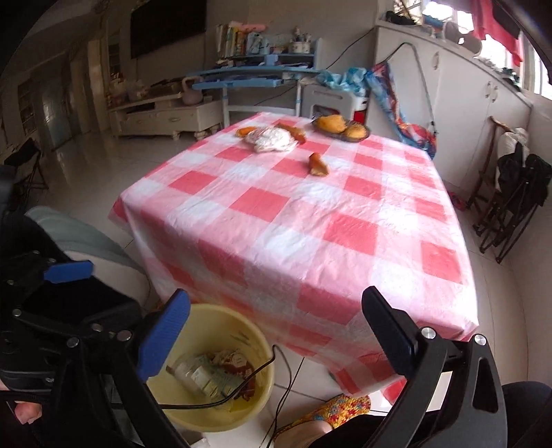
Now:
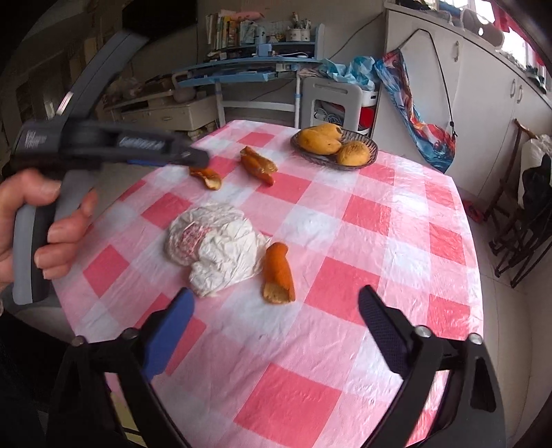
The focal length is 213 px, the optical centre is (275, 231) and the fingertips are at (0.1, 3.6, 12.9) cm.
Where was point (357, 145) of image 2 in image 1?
[357, 126]
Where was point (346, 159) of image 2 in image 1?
[350, 134]
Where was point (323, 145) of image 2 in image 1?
[335, 126]
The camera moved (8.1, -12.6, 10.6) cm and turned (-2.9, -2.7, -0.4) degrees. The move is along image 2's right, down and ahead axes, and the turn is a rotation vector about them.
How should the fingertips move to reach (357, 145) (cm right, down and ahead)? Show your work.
Match in image 1: (357, 126)
Lens distortion: too large to triangulate
Estimated depth: about 28.8 cm
Right of the camera: about 12.4 cm
Down from the camera: about -13.1 cm
Offset = (right, down, depth) - fingertips = (12.4, -13.1, 28.8) - (0.1, 3.6, 12.9) = (12.3, -16.7, 15.9) cm
Between the fingers? no
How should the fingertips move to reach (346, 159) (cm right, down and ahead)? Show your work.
Match in image 1: (350, 134)
Lens distortion: too large to triangulate
Estimated depth: about 28.5 cm
Right of the camera: about 10.3 cm
Down from the camera: about -10.5 cm
Offset = (right, down, depth) - fingertips = (10.3, -10.5, 28.5) - (0.1, 3.6, 12.9) = (10.2, -14.1, 15.6) cm
Between the fingers? no
